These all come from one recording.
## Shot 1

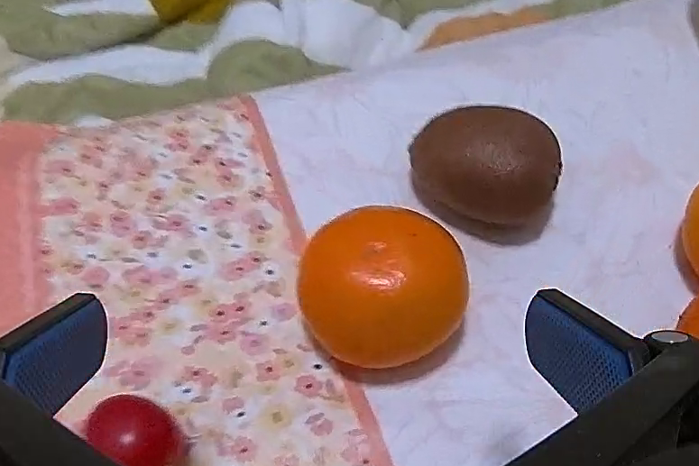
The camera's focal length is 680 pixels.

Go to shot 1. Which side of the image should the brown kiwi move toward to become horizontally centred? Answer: left
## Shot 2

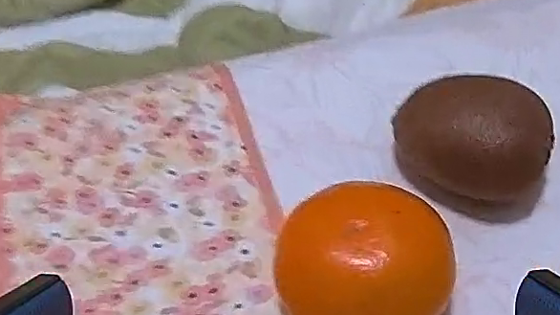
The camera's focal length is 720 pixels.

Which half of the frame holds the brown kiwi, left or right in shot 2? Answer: right
